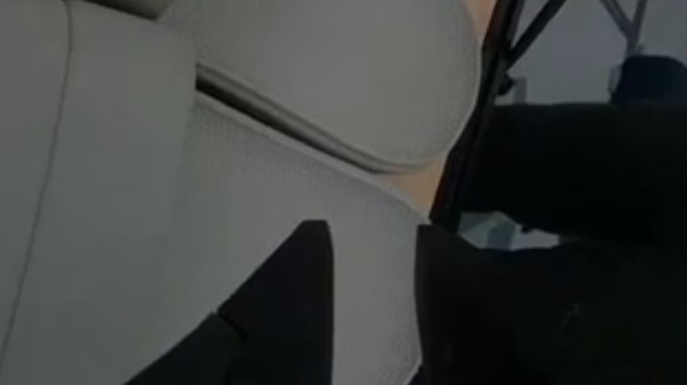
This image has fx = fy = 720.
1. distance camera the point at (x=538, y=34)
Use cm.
33.4 cm
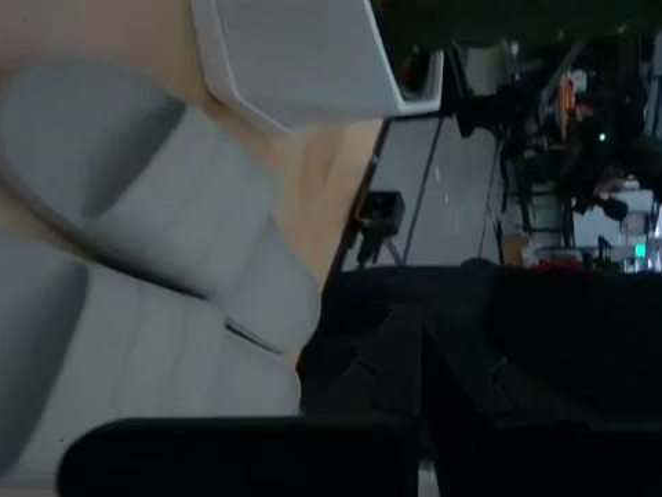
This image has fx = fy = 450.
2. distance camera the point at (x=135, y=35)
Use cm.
27.6 cm
